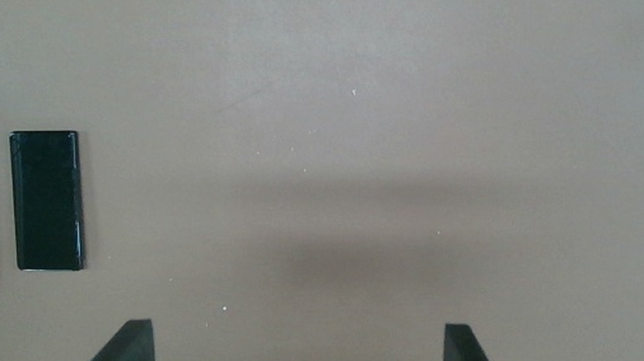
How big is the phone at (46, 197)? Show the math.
Actual span ≈ 15.5 cm
Endpoints: (43, 131), (51, 268)
Span in pixels = sqrt((51 - 43)^2 + (268 - 131)^2) = 137 px
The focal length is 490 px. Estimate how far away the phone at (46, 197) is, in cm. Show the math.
Depth = focal length * actual span / span in pixels = 490 * 15.5 / 137 = 55.4 cm
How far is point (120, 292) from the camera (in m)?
0.56
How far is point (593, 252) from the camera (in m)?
0.55
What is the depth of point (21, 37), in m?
0.53
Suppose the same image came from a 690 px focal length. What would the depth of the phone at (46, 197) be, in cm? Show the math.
Depth = focal length * actual span / span in pixels = 690 * 15.5 / 137 = 78.1 cm
